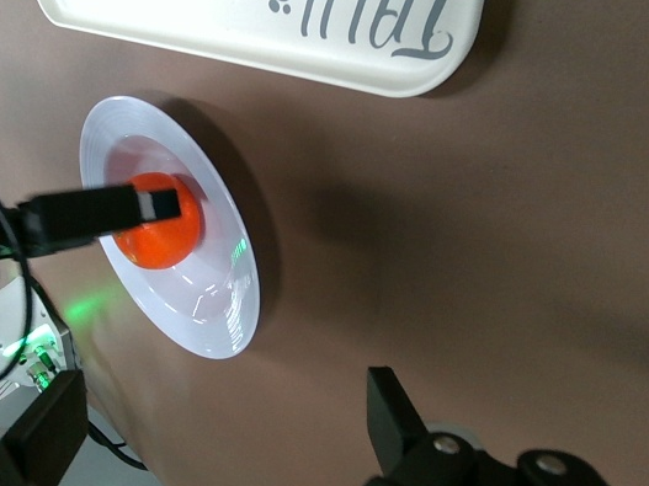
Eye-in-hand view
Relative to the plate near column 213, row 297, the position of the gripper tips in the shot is lower.
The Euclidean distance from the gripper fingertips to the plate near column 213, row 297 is 220mm.
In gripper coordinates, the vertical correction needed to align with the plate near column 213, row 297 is 42mm down.
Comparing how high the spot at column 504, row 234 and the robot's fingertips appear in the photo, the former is higher.
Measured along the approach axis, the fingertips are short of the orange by 181mm.
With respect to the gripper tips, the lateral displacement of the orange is 59mm to the left.
